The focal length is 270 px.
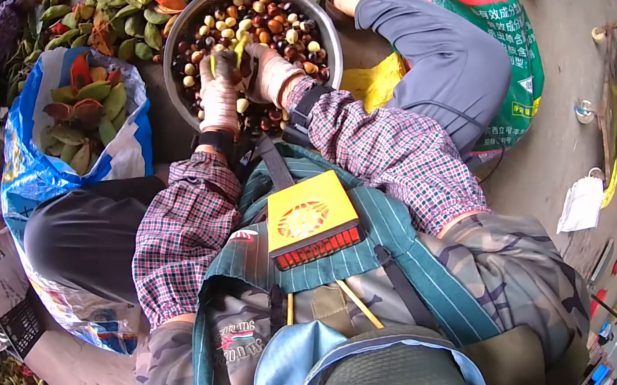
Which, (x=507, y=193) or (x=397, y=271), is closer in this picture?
(x=397, y=271)

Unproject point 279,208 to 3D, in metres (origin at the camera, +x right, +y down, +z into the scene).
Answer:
(-0.031, 0.018, 0.289)

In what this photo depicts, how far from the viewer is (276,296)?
0.204 metres

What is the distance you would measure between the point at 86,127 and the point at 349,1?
2.031 ft

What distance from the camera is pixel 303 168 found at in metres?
0.354

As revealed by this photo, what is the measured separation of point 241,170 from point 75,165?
365 millimetres

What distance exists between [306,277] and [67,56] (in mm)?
670

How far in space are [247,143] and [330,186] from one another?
17.9cm

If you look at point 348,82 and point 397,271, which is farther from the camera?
point 348,82

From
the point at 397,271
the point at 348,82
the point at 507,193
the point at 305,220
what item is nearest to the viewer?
the point at 397,271

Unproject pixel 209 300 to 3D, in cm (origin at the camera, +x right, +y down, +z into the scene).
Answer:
(-9.4, 10.8, 23.8)

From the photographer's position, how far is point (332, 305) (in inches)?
7.84

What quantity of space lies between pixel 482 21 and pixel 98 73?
84.6 cm

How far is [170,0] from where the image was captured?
1.245 ft

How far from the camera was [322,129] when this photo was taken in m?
0.337

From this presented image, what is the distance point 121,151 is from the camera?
332 mm

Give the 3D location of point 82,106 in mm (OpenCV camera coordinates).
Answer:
(-449, -169, 382)

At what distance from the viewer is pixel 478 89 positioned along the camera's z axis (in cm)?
28.2

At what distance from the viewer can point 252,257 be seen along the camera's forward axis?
0.247m

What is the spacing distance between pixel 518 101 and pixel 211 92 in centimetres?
63.1

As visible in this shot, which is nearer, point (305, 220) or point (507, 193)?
point (305, 220)

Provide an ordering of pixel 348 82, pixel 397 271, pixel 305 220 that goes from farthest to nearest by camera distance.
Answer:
pixel 348 82, pixel 305 220, pixel 397 271

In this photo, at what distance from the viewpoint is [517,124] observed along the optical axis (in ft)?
1.567
